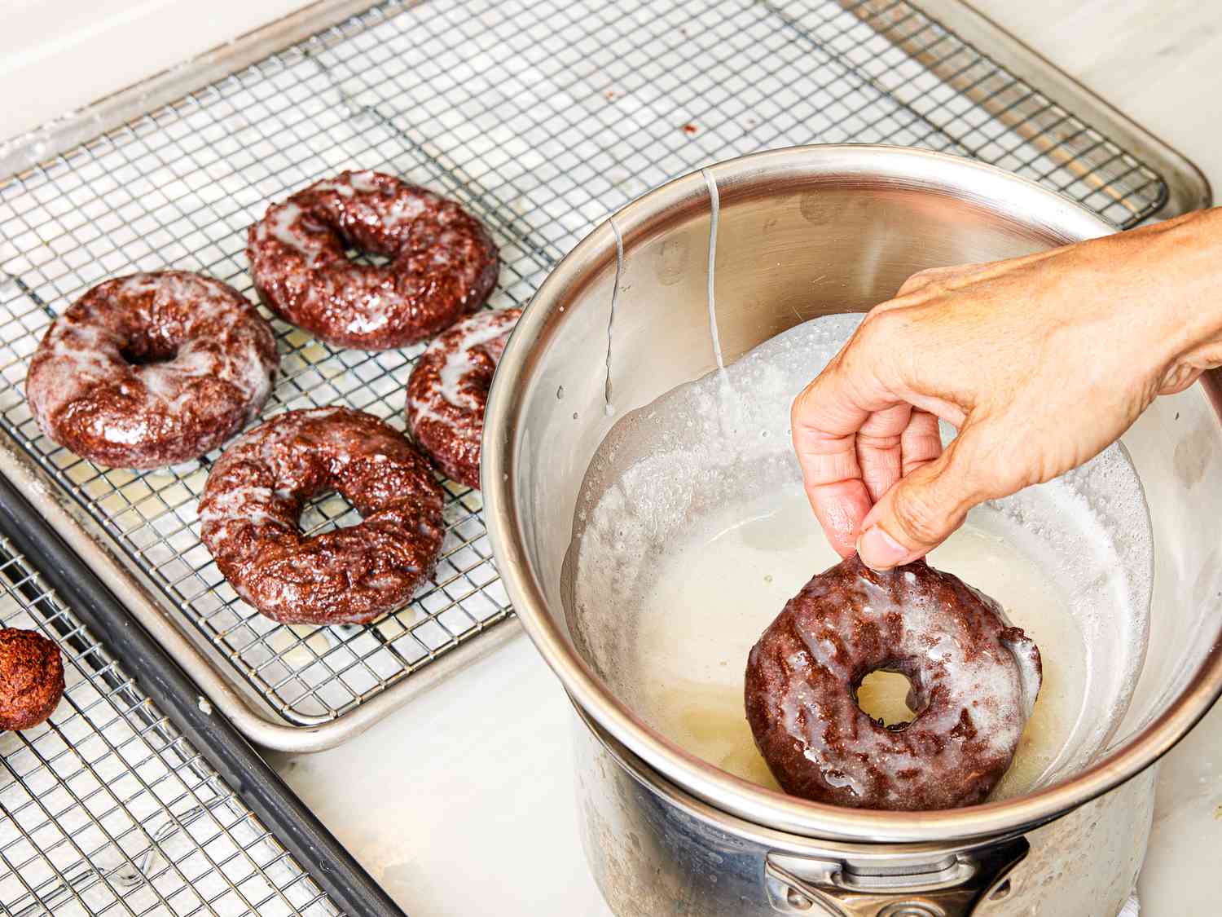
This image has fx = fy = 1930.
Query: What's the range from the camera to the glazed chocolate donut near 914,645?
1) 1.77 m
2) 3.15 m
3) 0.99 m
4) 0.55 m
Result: 4
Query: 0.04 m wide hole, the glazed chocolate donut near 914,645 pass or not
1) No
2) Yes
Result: 1
